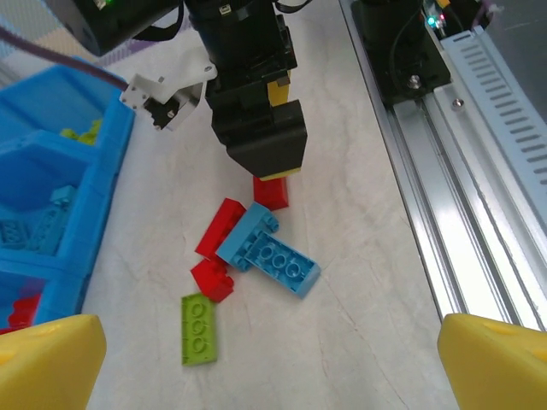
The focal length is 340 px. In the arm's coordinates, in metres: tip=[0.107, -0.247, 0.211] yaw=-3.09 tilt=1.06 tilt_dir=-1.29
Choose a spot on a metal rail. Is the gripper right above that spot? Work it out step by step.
Metal rail: pixel (479, 172)
Going straight down, the gripper lands at: (373, 383)
Offset right in the image ≈ 0.119 m
Offset up in the image ≈ 0.160 m
Image right, in the arm's axes = (cos(yaw), sin(yaw)) = (cos(-3.09), sin(-3.09)) = (-0.999, -0.052)
Image up, in the arm's axes = (-sin(yaw), cos(yaw)) = (0.052, -0.999)
Move = offset right × image right + offset up × image up = 0.119 × (-0.999, -0.052) + 0.160 × (0.052, -0.999) = (-0.111, -0.166) m
Target = tip + move = (0.107, -0.247) + (-0.111, -0.166) = (-0.004, -0.413) m
Distance to move = √((-0.111)² + (-0.166)²) = 0.200 m
Lined up (within 0.02 m)? 0.200 ≥ 0.02, so no
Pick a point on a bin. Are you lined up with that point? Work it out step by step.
Bin: pixel (111, 179)
Going straight down, the gripper lands at: (373, 383)
Offset right in the image ≈ -0.299 m
Offset up in the image ≈ 0.254 m
Image right, in the arm's axes = (cos(yaw), sin(yaw)) = (cos(-3.09), sin(-3.09)) = (-0.999, -0.052)
Image up, in the arm's axes = (-sin(yaw), cos(yaw)) = (0.052, -0.999)
Move = offset right × image right + offset up × image up = -0.299 × (-0.999, -0.052) + 0.254 × (0.052, -0.999) = (0.312, -0.238) m
Target = tip + move = (0.107, -0.247) + (0.312, -0.238) = (0.419, -0.485) m
Distance to move = √(0.312² + (-0.238)²) = 0.392 m
Lined up (within 0.02 m)? 0.392 ≥ 0.02, so no
